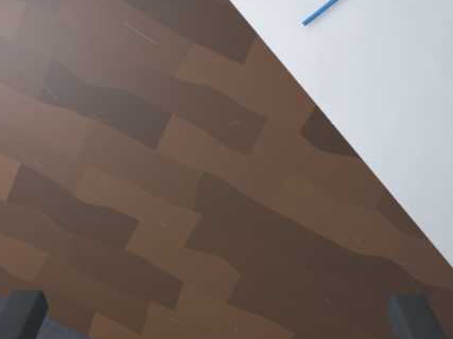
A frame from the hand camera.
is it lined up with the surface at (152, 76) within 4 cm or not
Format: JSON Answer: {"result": false}
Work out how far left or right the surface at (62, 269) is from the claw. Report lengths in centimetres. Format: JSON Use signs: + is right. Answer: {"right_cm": -14.0}
